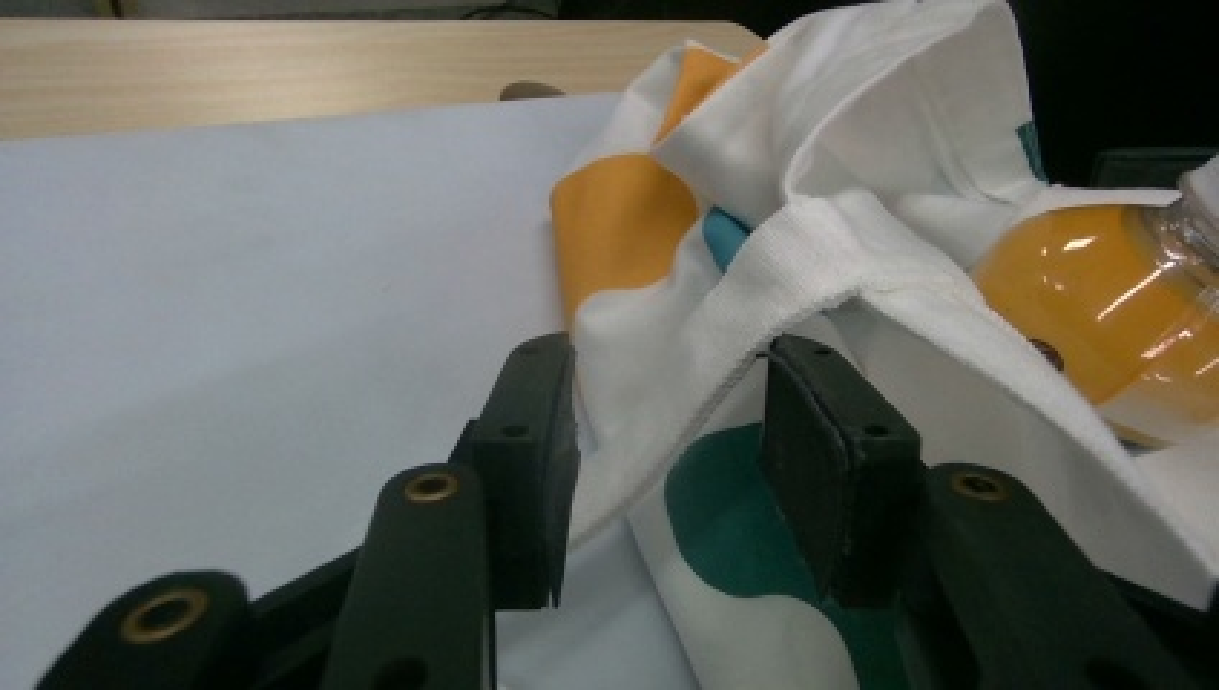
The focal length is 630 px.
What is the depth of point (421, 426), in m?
0.201
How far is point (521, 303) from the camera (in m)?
0.243
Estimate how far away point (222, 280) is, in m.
0.207
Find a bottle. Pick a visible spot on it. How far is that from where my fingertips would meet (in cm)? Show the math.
Where the fingertips would meet: at (662, 386), depth ≈ 11.4 cm
Bottle: at (1099, 277), depth ≈ 12.9 cm
Ahead = object depth - fingertip depth = 12.9 - 11.4 = 1.5 cm
Right of the fingertips ≈ 9.2 cm
Down from the fingertips ≈ -2.2 cm
Total distance = √(ahead² + right² + down²) = √(1.5² + 9.2² + (-2.2)²) = 9.6 cm
